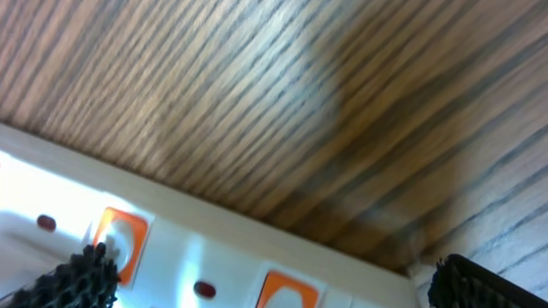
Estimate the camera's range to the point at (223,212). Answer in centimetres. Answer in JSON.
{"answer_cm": 11.1}

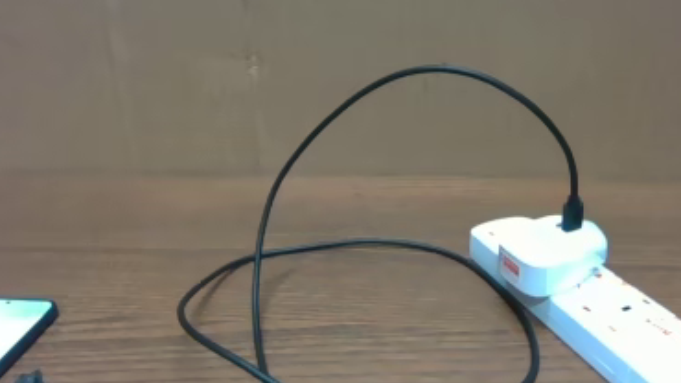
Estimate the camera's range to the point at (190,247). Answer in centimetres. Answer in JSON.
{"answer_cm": 51.8}

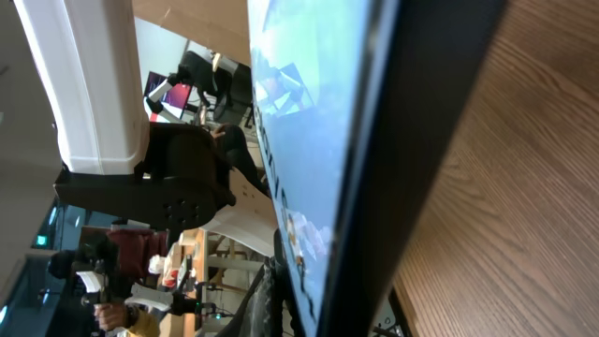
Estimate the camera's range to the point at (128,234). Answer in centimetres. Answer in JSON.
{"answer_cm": 220.4}

